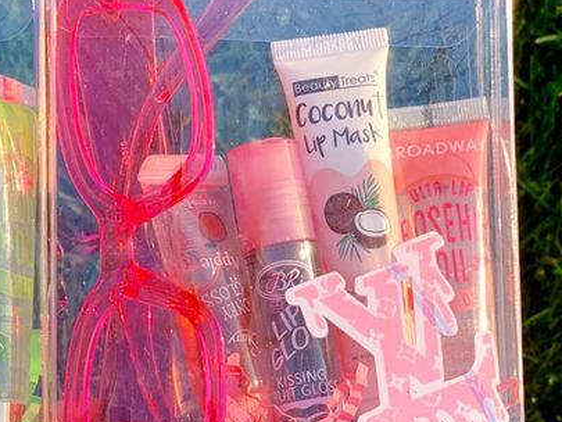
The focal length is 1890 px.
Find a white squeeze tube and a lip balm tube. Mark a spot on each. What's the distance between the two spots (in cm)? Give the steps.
White squeeze tube: at (343, 150), depth: about 49.9 cm
Lip balm tube: at (2, 240), depth: about 48.6 cm
Difference across the image: about 9.3 cm
Depth difference = 49.9 - 48.6 = 1.3 cm
Distance = sqrt(difference across the image^2 + depth difference^2) = sqrt(9.3^2 + 1.3^2) = 9.4 cm
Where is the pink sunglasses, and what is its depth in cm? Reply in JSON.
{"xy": [106, 157], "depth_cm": 49.5}
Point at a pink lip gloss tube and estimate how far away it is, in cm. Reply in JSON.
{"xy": [276, 272], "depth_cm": 48.9}
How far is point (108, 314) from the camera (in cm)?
49.0
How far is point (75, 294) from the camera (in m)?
0.493
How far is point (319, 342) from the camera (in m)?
0.485
